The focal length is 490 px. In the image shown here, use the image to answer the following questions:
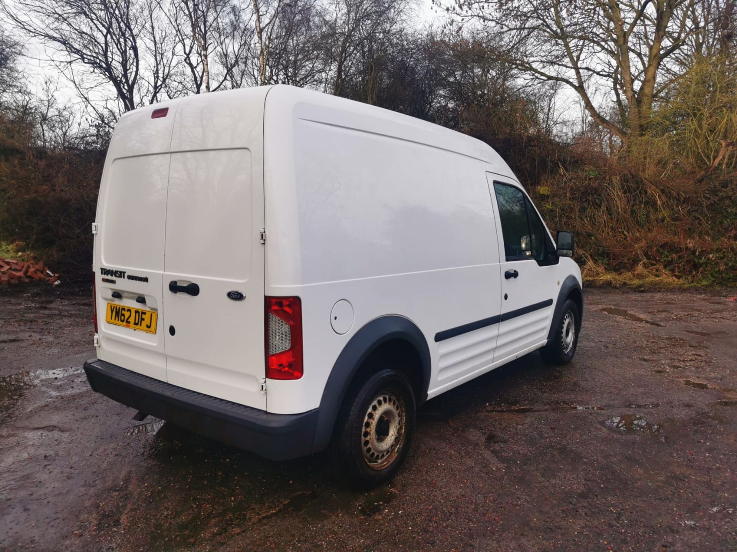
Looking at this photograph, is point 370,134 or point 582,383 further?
point 582,383

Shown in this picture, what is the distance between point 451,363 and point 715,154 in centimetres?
1307

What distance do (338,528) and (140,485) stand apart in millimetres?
1251

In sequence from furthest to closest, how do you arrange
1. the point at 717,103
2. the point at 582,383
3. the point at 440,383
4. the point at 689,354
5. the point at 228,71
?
the point at 228,71 > the point at 717,103 > the point at 689,354 > the point at 582,383 > the point at 440,383

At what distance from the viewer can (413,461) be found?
3.22 m

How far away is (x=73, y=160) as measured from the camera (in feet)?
40.5

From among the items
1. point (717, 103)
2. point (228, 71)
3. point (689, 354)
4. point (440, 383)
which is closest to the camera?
point (440, 383)

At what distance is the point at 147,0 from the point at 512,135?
1329 centimetres

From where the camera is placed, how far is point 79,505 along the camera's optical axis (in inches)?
106

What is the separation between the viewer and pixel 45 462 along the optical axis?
318 cm

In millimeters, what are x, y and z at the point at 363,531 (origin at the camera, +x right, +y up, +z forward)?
(-24, -1296, 2504)

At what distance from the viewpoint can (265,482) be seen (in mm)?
2973

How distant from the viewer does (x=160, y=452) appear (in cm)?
331

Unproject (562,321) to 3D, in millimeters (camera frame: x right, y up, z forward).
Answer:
(1993, -471, 5066)

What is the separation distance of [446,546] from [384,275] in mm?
1419

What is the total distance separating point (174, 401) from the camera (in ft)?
8.75

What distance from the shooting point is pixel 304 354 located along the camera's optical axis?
238 cm

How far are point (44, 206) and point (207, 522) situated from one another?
36.5 ft

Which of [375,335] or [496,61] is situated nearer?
[375,335]

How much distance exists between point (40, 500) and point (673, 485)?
3655 mm

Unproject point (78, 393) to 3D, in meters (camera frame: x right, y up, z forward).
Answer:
(-2.57, -1.05, 4.37)

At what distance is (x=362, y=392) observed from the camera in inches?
107

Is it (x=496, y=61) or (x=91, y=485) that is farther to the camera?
(x=496, y=61)
